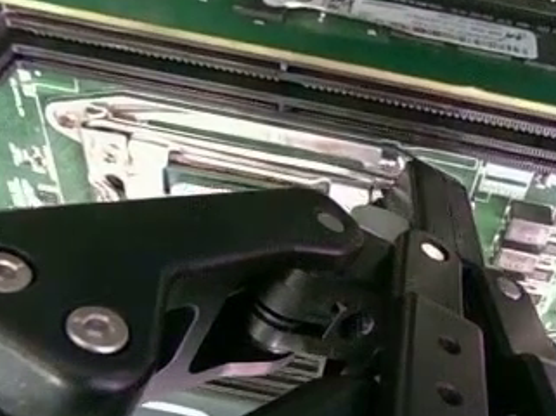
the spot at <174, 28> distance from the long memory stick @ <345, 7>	30 mm.
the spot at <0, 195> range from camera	203 mm.
